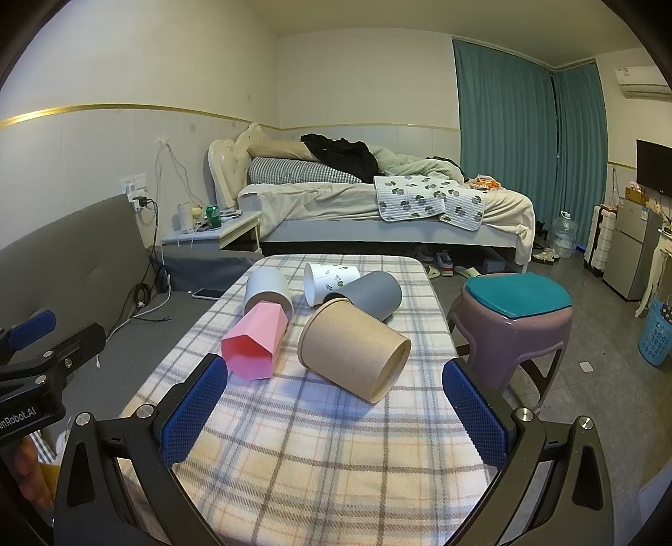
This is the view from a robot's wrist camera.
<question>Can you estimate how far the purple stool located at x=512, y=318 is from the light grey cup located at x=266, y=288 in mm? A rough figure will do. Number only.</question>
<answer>466</answer>
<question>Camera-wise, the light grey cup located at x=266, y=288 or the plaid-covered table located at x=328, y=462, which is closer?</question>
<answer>plaid-covered table</answer>
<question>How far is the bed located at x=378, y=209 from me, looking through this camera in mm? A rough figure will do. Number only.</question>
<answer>1470</answer>
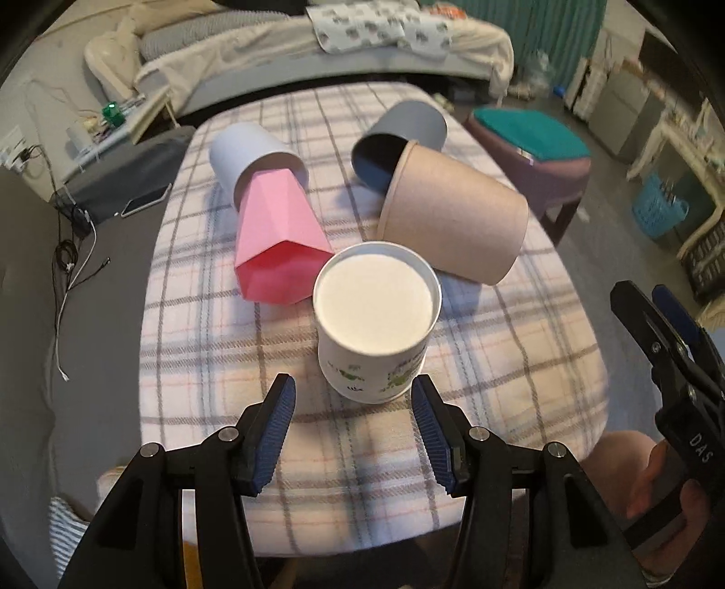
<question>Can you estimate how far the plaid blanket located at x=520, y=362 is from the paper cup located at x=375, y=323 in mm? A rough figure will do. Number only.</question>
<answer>137</answer>
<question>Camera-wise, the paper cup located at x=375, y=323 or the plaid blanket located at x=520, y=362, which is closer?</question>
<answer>paper cup</answer>
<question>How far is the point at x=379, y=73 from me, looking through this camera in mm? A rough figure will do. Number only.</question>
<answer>1100</answer>
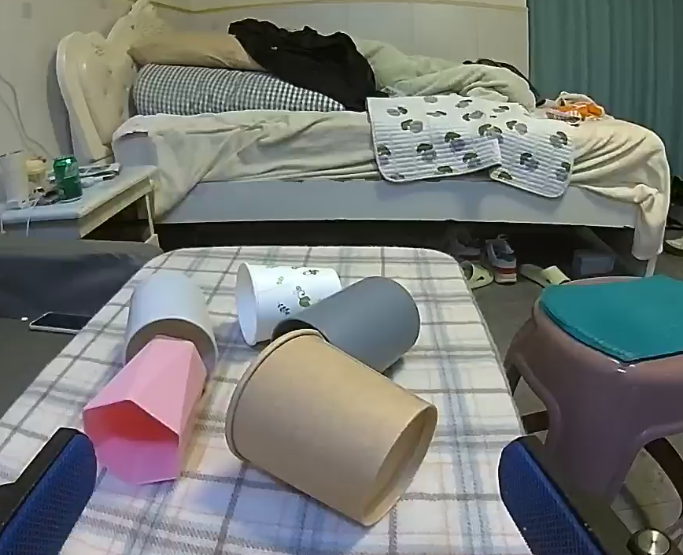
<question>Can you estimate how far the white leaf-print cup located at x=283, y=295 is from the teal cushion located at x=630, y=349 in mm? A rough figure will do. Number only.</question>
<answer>388</answer>
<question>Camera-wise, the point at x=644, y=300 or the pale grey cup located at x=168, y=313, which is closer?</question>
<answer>pale grey cup located at x=168, y=313</answer>
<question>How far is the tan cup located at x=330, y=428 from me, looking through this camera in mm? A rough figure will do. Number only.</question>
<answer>227</answer>
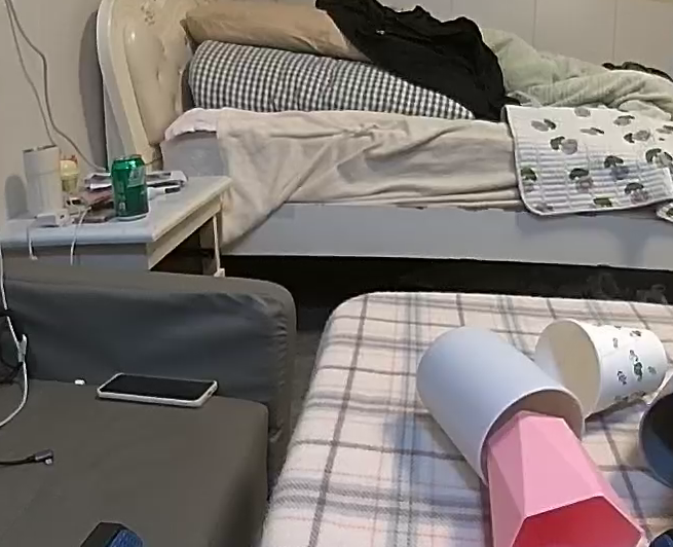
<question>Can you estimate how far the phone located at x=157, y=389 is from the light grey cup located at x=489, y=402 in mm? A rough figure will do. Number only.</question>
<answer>626</answer>
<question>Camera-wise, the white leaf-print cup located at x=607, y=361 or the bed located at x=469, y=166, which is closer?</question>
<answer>white leaf-print cup</answer>
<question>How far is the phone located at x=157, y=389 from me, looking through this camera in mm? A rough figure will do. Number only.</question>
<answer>854</answer>
